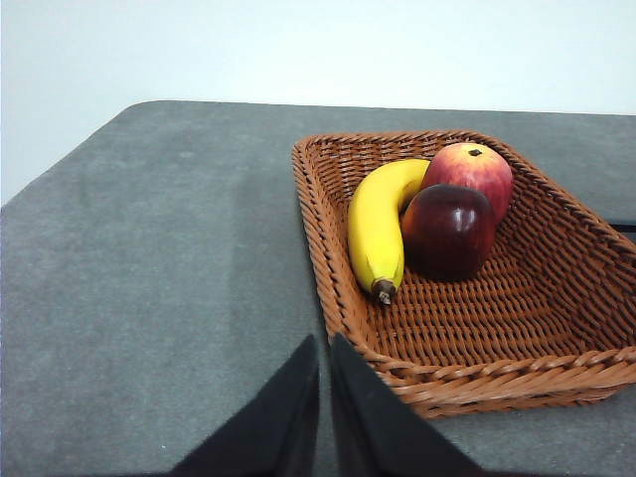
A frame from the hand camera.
Prompt: Give me the depth of the wicker basket at (328,259). In centimetres, please. Answer in JSON.
Response: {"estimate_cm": 26.7}

Prompt: What's the distance to the banana at (379,229) from the camera position (centimetres)? Answer in JSON.
Response: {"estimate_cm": 32.0}

Prompt: What's the distance from my viewpoint to the red-orange fruit at (469,168) (centimetres)? Answer in JSON.
Response: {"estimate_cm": 34.5}

Prompt: Estimate how far the red-orange fruit at (469,168) lies from the banana at (379,229) in the physical scene. In centimetres, please. Answer in JSON.
Response: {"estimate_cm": 8.9}

Prompt: I need the actual distance from the wicker basket at (328,259) to the dark maroon fruit at (449,229), not the on-screen one. In centimetres, please. Answer in JSON.
Response: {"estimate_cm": 9.3}

Prompt: Is distance camera to pixel (292,258) smaller than 92 cm? Answer in JSON.
Response: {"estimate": true}

Prompt: Could you estimate how far the dark maroon fruit at (449,229) is from the camera (centimetres)? Answer in JSON.
Response: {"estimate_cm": 30.5}

